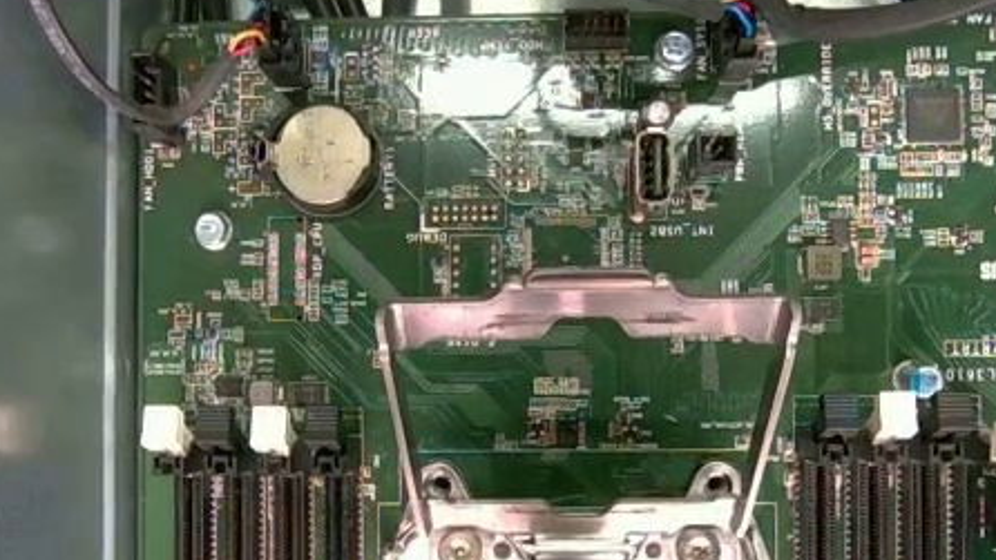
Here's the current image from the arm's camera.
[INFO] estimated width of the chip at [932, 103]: 1 cm.
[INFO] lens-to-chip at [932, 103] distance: 18 cm.
